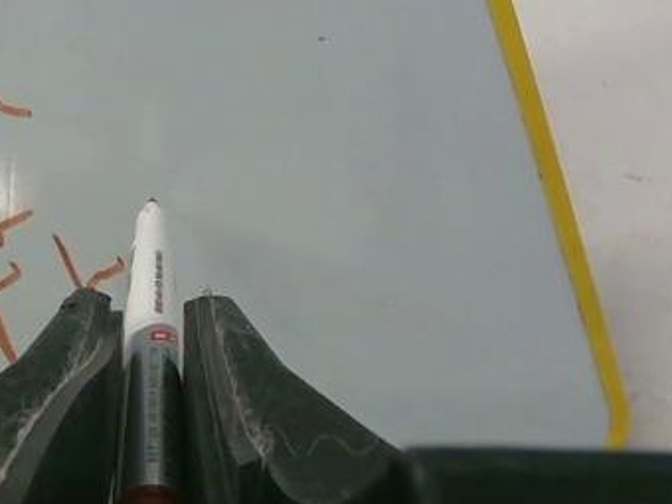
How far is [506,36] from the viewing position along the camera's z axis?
246 millimetres

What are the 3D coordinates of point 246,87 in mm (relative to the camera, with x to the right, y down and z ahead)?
(-25, -46, 239)

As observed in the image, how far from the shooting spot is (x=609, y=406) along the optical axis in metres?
0.302

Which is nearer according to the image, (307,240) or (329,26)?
(329,26)

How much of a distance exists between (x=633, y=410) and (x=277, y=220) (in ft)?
0.546

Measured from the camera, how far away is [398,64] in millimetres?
246

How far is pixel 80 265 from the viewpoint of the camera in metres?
0.250

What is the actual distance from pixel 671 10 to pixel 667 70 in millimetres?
42

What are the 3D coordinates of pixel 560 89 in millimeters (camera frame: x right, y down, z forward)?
(108, -80, 445)

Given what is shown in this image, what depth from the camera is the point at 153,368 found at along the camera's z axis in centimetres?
11.8

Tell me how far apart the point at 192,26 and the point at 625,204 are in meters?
0.238

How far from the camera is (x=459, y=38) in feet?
0.807

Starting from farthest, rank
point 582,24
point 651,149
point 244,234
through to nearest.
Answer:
point 582,24 > point 651,149 > point 244,234

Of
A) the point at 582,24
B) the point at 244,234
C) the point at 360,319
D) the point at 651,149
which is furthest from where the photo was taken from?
the point at 582,24

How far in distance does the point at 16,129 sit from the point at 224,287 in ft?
0.258

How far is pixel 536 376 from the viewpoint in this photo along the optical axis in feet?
0.980

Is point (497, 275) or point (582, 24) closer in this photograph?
point (497, 275)

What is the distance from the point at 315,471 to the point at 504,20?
0.636 feet

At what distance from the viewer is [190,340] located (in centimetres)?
12.2

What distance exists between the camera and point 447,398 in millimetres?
296

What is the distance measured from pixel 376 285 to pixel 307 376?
0.124 feet

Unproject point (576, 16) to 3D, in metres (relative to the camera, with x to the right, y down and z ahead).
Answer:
(0.123, -0.123, 0.471)

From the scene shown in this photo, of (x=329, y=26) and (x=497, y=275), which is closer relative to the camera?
(x=329, y=26)
